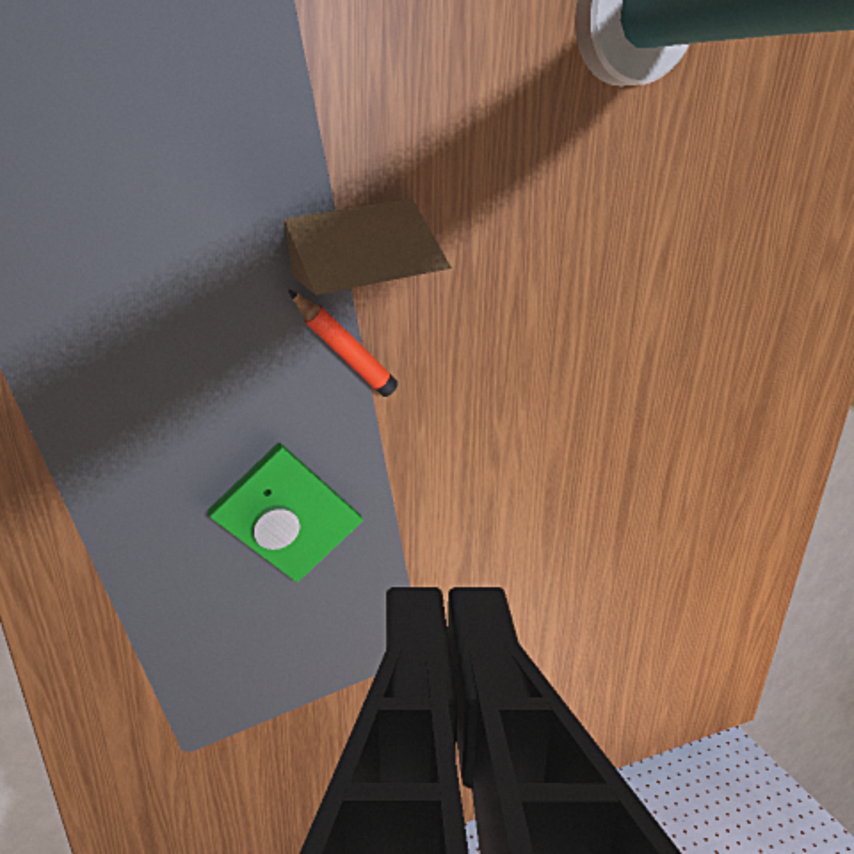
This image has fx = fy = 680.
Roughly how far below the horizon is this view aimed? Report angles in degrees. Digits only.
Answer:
56
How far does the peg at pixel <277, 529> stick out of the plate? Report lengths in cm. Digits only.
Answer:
0.7
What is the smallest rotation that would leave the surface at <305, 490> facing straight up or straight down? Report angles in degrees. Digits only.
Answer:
0
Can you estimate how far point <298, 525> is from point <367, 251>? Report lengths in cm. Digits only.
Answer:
21.8
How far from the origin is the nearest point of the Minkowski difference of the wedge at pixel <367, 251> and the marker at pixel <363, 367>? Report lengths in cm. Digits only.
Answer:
0.9
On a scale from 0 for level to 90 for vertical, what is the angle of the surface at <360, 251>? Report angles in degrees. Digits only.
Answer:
57
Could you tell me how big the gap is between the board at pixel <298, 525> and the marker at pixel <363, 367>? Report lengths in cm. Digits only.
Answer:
7.9
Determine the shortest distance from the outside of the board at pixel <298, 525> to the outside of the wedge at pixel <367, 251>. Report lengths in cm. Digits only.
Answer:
12.6
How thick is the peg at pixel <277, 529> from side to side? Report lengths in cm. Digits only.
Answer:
3.6
